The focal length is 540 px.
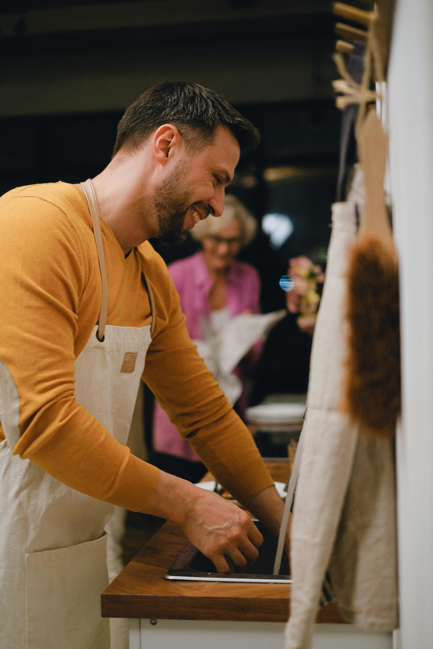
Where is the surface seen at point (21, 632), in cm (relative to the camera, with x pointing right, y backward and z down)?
(-36, -102, 58)

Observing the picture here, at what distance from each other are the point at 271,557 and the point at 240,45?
391cm

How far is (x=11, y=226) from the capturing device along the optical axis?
3.08 feet

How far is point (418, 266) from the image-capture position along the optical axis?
18.0 inches

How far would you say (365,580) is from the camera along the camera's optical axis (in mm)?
583

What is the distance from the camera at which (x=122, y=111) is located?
4.23 meters

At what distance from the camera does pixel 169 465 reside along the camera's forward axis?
267 centimetres

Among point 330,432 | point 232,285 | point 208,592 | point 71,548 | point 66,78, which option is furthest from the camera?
point 66,78

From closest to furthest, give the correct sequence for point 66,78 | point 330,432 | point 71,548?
point 330,432 < point 71,548 < point 66,78

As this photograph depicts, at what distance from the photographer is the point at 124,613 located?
0.83 metres

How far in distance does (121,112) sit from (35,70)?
2.55 feet

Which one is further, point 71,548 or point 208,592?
point 71,548

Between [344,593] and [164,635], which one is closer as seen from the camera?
[344,593]

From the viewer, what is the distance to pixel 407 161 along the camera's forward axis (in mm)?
480

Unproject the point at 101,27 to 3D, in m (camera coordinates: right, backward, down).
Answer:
(-0.85, -3.99, -2.19)

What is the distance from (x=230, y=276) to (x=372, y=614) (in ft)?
8.93

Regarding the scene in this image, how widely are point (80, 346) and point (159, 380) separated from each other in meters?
0.34

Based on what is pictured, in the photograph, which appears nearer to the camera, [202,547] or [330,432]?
[330,432]

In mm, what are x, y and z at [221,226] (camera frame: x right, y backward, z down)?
(26, -2930, -529)

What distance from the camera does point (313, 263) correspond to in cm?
406

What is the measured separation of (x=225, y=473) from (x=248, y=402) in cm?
270

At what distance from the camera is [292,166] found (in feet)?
13.6

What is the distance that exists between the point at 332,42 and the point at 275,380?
8.31 feet
